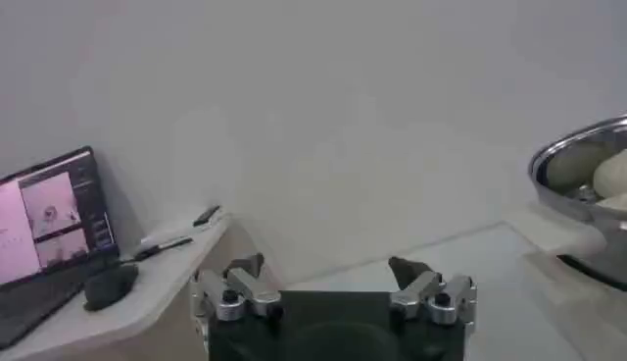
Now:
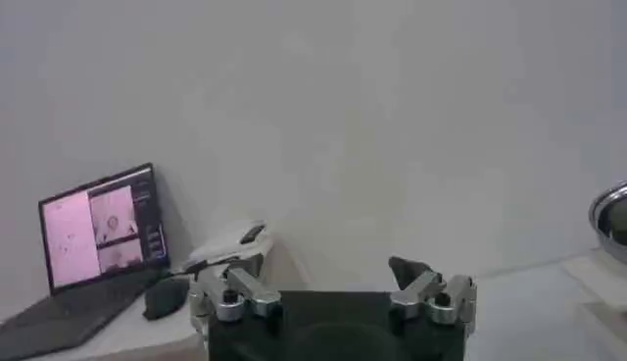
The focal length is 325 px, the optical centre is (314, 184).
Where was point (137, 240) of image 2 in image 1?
[80, 231]
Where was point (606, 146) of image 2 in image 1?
[547, 109]
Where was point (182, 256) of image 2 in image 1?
[132, 243]
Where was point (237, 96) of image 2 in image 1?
[180, 69]
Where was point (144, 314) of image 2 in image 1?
[84, 306]
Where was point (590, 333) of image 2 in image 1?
[532, 284]
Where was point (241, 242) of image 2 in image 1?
[194, 224]
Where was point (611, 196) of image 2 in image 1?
[549, 151]
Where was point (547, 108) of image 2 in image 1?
[493, 72]
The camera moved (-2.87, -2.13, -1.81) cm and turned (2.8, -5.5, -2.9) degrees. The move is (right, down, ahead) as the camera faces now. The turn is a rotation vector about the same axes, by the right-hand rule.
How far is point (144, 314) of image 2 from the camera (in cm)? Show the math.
Match in image 1: (84, 306)
Lens distortion: small
Corrected for the turn = (84, 306) rotated by (-2.8, 5.5, 2.9) degrees = (119, 306)
Parallax in x = 119 - 144 = -25 px
Pixels from centre = 119 - 314 = -195 px
Depth = (focal length * move right - pixels from centre * move ahead) / parallax = (325 * (-2.87) - (-195) * (-1.81)) / (-25) = (-932.75 - 352.95) / (-25) = -1285.7 / (-25) = 51.4 cm
